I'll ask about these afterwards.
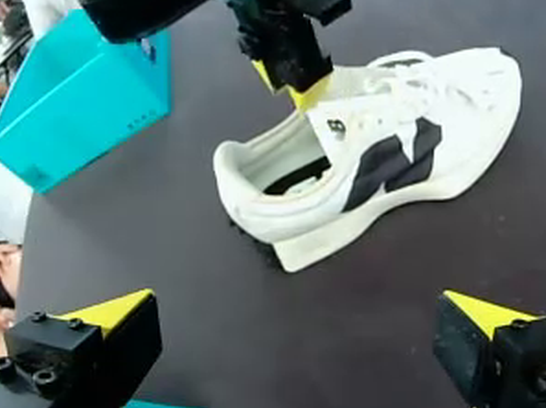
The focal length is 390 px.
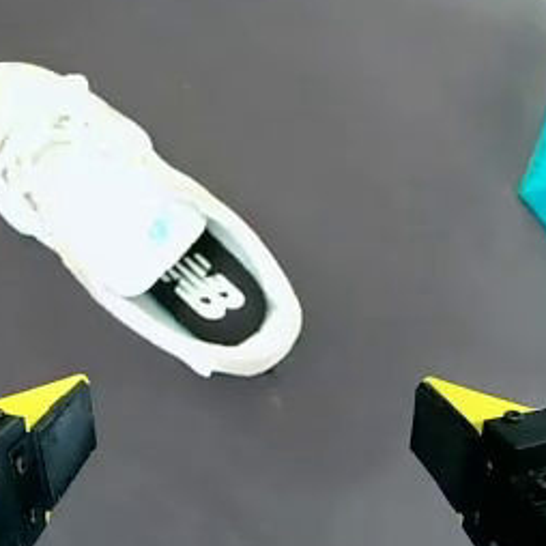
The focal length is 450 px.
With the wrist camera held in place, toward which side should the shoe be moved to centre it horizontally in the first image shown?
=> left
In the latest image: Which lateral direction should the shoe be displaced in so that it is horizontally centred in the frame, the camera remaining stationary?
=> right
